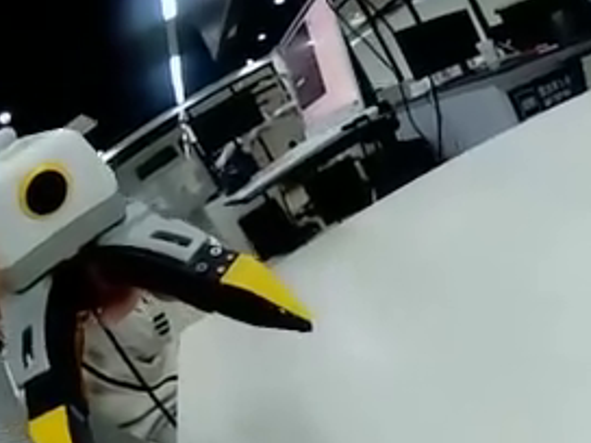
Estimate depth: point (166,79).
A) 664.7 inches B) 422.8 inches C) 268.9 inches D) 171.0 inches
D

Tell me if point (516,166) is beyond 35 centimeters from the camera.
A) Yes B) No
A

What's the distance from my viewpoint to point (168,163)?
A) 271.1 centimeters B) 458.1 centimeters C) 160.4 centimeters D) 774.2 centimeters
B

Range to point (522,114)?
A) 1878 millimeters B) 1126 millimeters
A

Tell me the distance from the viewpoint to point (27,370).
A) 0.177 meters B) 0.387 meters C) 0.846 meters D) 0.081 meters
A

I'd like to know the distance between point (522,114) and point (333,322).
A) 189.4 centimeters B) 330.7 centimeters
A

